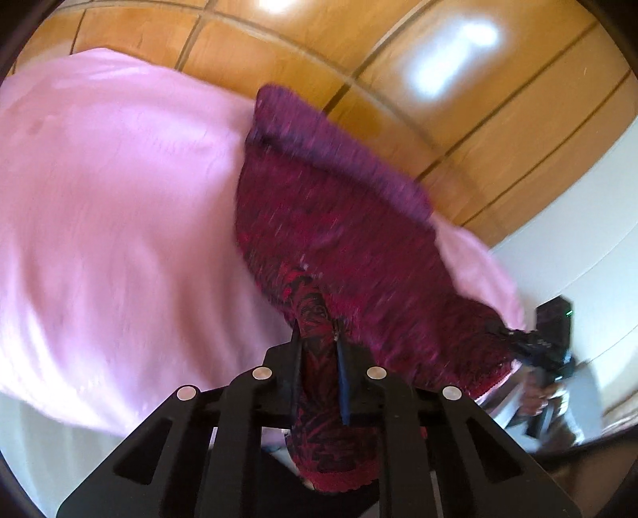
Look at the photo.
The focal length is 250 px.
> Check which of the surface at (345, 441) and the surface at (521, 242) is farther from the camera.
surface at (521, 242)
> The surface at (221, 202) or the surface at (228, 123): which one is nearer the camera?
surface at (221, 202)
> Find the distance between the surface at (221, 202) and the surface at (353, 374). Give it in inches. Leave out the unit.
8.0
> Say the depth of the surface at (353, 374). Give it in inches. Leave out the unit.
3.2
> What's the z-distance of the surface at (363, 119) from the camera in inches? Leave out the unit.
22.5
